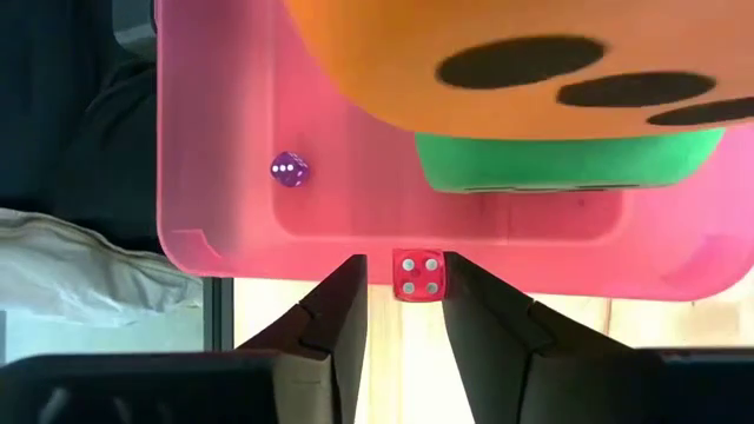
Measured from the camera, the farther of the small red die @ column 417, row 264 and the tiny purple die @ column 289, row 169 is the tiny purple die.
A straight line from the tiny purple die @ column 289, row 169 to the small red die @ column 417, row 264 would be 4 in long.
